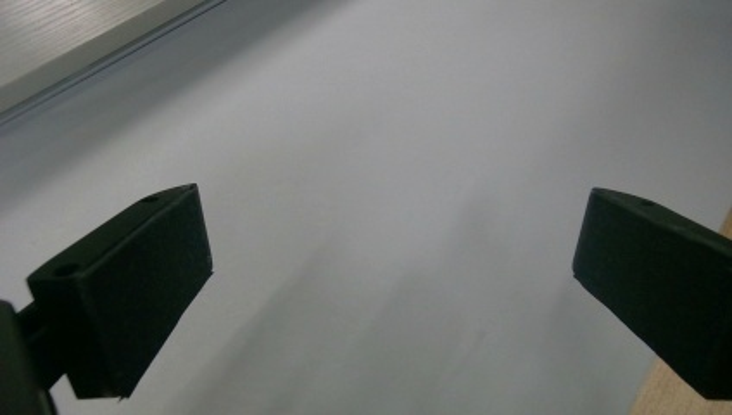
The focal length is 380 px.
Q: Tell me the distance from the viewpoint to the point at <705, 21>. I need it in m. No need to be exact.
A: Approximately 0.20m
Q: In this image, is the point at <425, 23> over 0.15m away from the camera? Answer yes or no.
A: Yes
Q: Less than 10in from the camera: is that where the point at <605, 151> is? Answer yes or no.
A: Yes
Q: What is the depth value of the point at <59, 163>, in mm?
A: Approximately 154mm
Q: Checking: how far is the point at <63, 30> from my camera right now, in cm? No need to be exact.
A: Approximately 17cm
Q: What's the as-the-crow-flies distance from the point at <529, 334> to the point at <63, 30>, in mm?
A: Approximately 234mm
